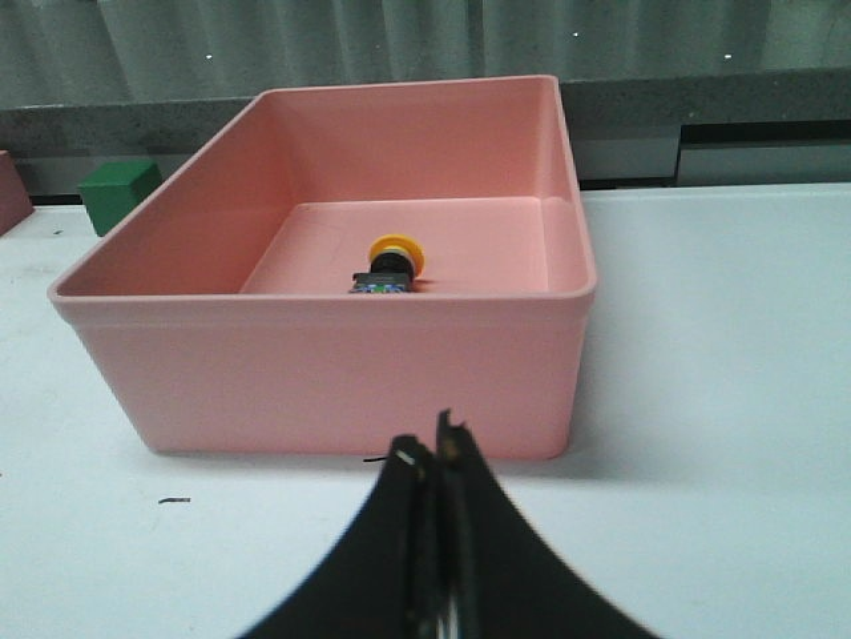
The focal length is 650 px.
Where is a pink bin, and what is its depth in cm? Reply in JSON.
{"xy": [331, 360], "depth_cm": 29.1}
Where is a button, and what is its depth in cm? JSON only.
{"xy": [387, 265], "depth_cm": 42.5}
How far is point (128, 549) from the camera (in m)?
0.30
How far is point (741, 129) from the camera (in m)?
0.54
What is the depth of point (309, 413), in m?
0.31
